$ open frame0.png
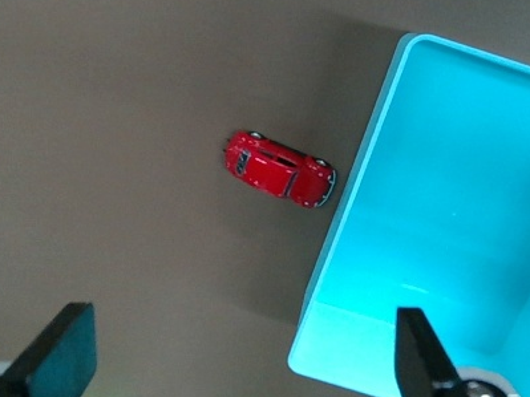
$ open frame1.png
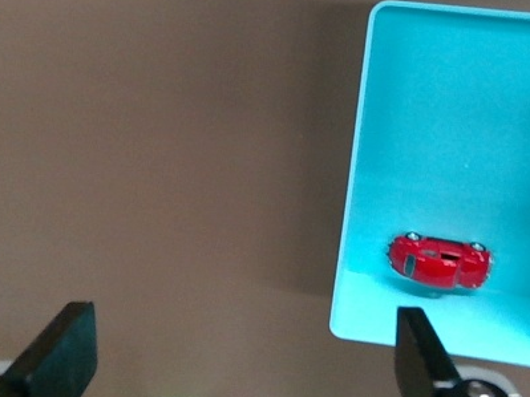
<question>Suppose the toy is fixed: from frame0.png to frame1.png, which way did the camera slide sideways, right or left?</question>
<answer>left</answer>
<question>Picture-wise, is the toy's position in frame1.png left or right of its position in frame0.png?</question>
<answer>right</answer>
